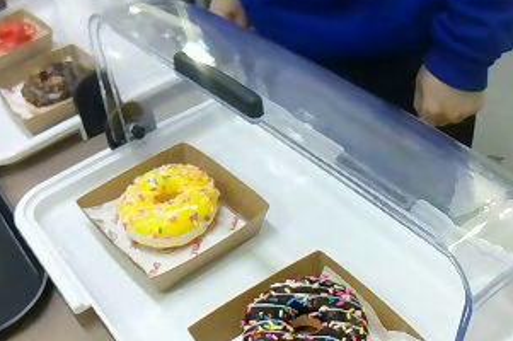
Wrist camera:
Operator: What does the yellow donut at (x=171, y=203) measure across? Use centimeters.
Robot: 9.0
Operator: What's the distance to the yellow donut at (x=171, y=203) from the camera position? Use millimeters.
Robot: 555
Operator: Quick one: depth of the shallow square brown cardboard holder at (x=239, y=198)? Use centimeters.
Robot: 56.3
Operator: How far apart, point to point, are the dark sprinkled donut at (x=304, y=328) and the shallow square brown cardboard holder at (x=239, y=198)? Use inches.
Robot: 6.6
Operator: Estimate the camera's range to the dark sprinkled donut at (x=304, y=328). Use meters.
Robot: 0.441
